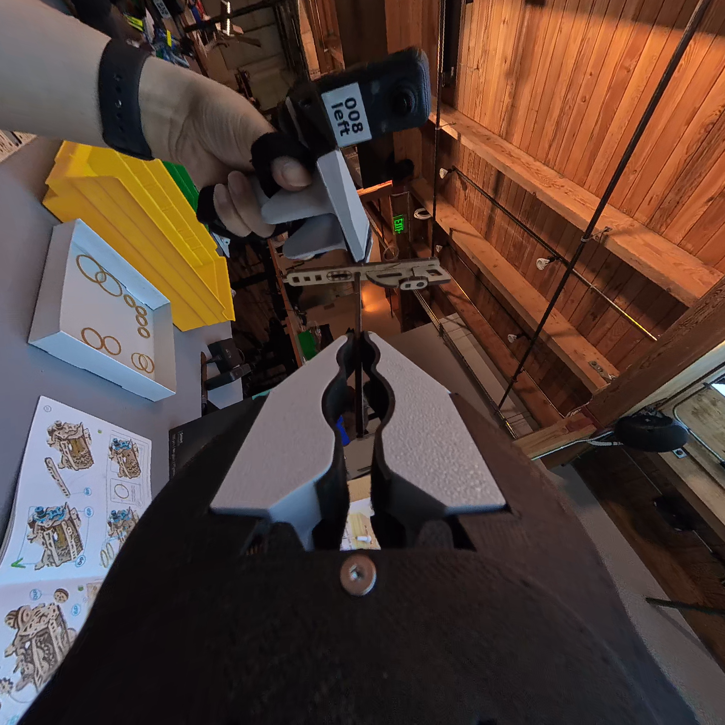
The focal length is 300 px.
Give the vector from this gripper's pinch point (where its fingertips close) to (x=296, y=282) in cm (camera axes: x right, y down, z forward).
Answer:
(-3.2, -2.8, 0.5)

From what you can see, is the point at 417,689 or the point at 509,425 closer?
the point at 417,689

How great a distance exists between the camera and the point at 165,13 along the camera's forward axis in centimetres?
131.8

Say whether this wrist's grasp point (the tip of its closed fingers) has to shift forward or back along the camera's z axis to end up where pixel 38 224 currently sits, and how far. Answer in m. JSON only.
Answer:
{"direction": "forward", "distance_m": 0.205}

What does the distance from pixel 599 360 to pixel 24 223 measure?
12.512 ft

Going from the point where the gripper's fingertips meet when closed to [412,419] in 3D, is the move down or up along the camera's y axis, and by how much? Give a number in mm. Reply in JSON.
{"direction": "down", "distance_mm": 29}

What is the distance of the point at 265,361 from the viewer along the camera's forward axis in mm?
2636

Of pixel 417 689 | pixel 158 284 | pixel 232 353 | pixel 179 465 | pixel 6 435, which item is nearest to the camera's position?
pixel 417 689

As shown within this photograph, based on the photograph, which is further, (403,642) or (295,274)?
(295,274)

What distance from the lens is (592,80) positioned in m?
2.25

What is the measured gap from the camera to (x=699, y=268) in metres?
1.97

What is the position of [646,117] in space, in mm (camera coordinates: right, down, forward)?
(1533, -1323, 1641)

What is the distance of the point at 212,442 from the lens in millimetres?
79

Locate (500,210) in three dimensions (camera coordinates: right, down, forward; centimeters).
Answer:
(170.2, -187.4, 374.2)

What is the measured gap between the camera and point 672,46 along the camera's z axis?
5.823 feet

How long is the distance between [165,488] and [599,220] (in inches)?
124.87

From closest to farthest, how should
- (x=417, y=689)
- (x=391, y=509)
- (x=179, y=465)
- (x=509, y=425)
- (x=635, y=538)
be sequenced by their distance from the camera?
(x=417, y=689) → (x=391, y=509) → (x=179, y=465) → (x=635, y=538) → (x=509, y=425)

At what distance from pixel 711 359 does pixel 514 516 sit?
272.4 cm

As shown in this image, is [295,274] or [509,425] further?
[509,425]

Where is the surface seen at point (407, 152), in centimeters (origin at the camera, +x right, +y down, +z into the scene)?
(72.8, -338.2, 490.5)

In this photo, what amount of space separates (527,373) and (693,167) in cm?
285.6

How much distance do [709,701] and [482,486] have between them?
483.0 cm

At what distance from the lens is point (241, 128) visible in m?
0.20

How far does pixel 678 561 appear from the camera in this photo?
3070mm

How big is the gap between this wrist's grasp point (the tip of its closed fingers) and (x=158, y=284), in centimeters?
49.6

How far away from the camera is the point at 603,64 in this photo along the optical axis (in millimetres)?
2143

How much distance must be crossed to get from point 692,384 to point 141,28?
11.601 ft
